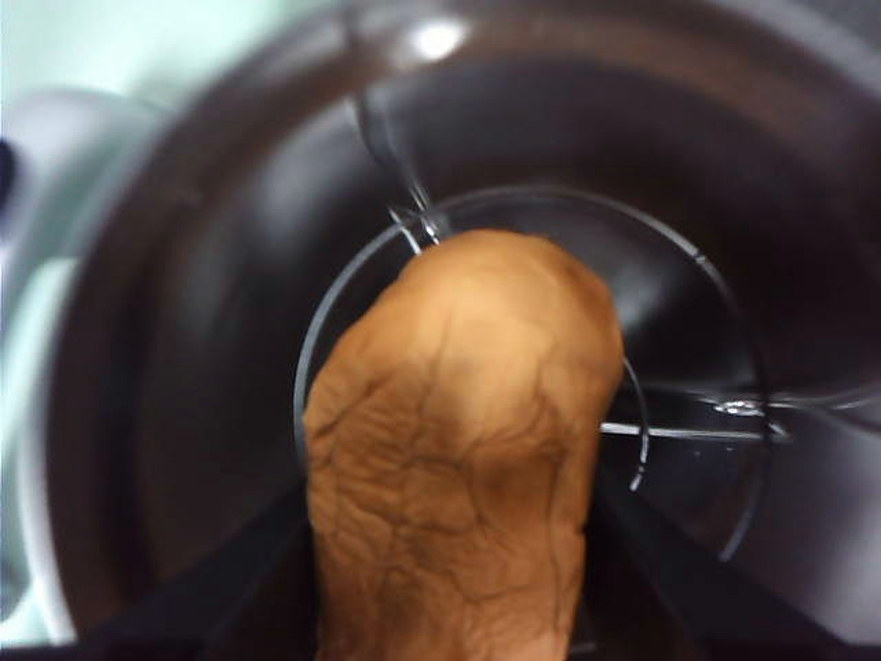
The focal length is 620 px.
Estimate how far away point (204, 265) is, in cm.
14.3
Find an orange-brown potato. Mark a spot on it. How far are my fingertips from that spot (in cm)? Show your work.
Where the fingertips would meet: at (456, 477), depth ≈ 12.3 cm
Orange-brown potato: at (457, 406), depth ≈ 8.5 cm
Ahead = object depth - fingertip depth = 8.5 - 12.3 = -3.8 cm
Right of the fingertips ≈ 0.0 cm
Down from the fingertips ≈ -1.9 cm
Distance = √(ahead² + right² + down²) = √((-3.8)² + 0.0² + (-1.9)²) = 4.2 cm
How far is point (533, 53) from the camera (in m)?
0.125
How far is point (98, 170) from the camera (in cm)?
13.2
